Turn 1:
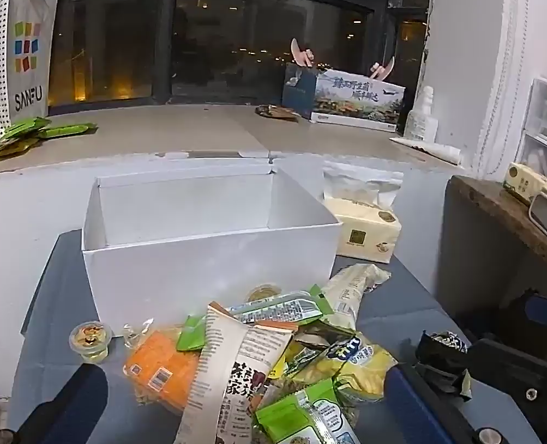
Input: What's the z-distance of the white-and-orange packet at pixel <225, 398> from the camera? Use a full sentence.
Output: In this image, the depth of the white-and-orange packet at pixel <225, 398> is roughly 8.6 in.
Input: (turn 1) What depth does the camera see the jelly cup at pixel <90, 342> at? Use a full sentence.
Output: The camera is separated from the jelly cup at pixel <90, 342> by 11.2 in.
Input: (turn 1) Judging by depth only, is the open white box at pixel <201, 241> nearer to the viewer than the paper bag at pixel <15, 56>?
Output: yes
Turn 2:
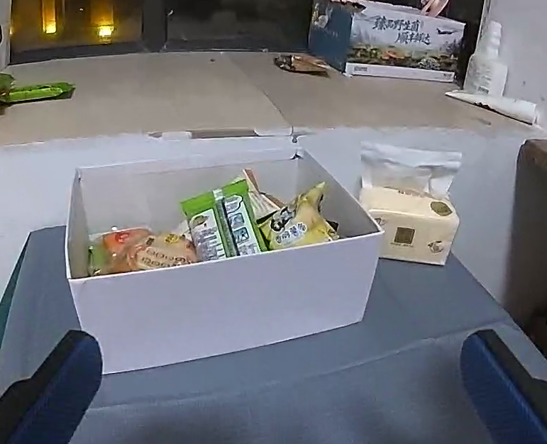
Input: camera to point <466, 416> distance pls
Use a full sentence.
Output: Along the camera's viewing axis, point <466, 416> is 14.0 in out.
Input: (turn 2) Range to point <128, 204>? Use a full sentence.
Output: The distance from the camera to point <128, 204> is 19.9 in.
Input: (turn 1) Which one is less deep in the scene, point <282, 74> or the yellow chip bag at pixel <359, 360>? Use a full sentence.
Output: Depth-wise, of point <282, 74> and the yellow chip bag at pixel <359, 360>, the nearer is the yellow chip bag at pixel <359, 360>.
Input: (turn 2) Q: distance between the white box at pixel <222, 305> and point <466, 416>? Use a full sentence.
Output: Measured in 3D, the distance from the white box at pixel <222, 305> to point <466, 416> is 10.0 in.
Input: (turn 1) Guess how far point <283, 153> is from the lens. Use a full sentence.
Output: In camera coordinates, point <283, 153> has a depth of 23.2 in.
